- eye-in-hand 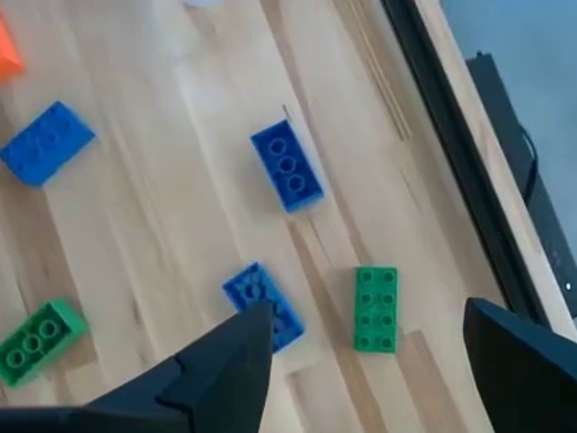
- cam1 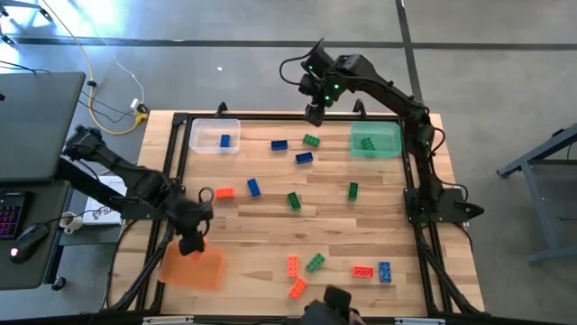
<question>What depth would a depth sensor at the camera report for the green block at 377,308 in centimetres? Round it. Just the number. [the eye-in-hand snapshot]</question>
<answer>32</answer>
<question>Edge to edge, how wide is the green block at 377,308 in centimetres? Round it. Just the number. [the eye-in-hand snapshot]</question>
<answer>3</answer>
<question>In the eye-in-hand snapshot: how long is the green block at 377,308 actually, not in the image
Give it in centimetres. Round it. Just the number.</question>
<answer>6</answer>
